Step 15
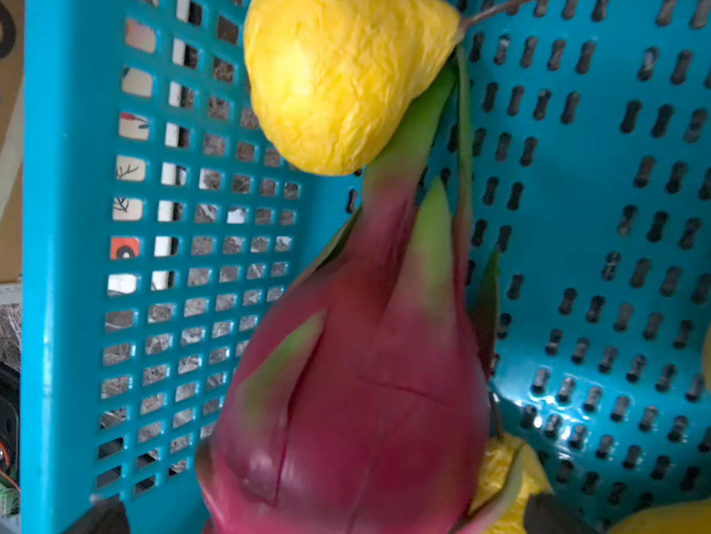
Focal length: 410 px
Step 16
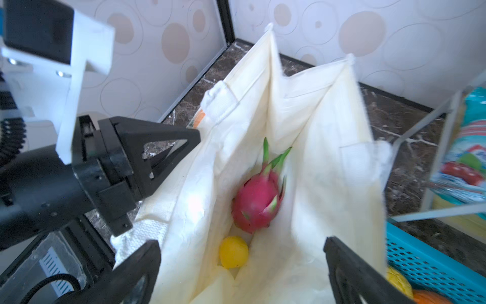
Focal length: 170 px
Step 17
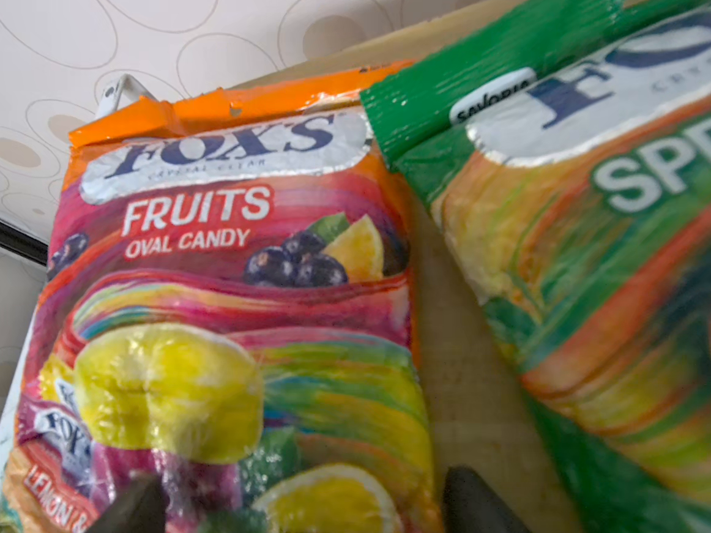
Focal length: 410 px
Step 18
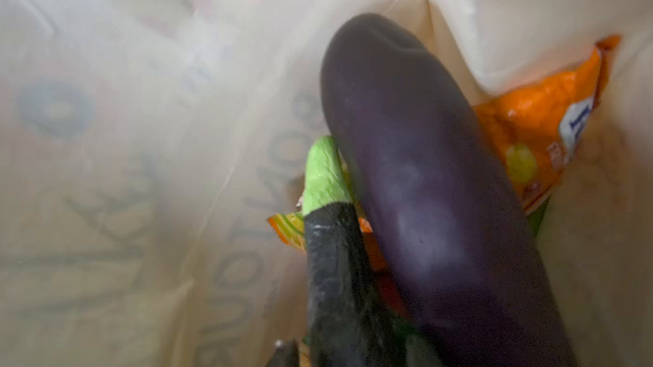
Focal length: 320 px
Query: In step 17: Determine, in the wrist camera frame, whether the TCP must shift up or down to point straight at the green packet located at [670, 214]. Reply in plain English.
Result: Looks like up.
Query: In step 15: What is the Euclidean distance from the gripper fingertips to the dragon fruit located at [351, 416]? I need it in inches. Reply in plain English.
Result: About 0.9 in straight-line.
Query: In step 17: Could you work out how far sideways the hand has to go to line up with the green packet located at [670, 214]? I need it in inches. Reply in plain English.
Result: It comes to 2.5 in to the right.
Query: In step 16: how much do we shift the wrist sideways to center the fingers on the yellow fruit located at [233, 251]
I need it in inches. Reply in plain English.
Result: My estimate is 0.6 in to the left.
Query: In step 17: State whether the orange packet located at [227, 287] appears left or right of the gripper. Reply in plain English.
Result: Easy: left.
